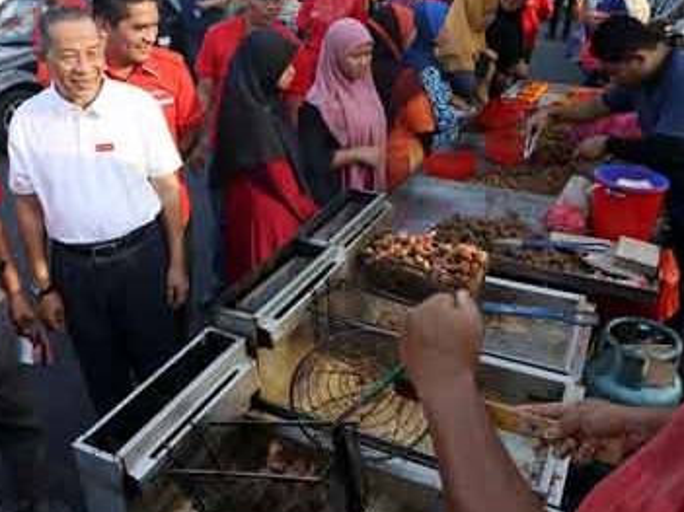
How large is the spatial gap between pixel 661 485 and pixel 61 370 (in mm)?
3632

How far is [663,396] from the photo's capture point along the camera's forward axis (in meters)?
2.21

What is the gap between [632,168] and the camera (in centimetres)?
291

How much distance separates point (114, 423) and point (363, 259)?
1.04m

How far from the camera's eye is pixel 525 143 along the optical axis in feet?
13.0

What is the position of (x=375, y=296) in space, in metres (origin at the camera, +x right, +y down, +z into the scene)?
(0.12, 0.14, 2.32)

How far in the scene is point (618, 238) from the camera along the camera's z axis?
2.75 m

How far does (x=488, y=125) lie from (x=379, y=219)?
2.19 meters

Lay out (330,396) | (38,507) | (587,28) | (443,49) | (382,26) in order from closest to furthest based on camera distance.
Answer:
1. (330,396)
2. (38,507)
3. (382,26)
4. (443,49)
5. (587,28)

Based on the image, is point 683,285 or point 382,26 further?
point 382,26

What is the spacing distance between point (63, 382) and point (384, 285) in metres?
2.28

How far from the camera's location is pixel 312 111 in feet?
11.0

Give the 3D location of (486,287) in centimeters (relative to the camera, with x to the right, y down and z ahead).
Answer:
(53, 11, 247)

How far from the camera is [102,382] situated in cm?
285

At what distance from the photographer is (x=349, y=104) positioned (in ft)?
11.0

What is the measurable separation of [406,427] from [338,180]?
178cm

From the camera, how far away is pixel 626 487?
35.2 inches

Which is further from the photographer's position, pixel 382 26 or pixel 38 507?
pixel 382 26

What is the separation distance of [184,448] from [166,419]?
80 millimetres

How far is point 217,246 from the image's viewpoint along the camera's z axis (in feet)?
12.5

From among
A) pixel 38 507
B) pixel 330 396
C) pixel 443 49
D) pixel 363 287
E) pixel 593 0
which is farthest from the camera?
pixel 593 0

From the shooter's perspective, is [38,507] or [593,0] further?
[593,0]

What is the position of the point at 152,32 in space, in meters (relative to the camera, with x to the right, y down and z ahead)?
(-0.84, -1.00, 3.21)
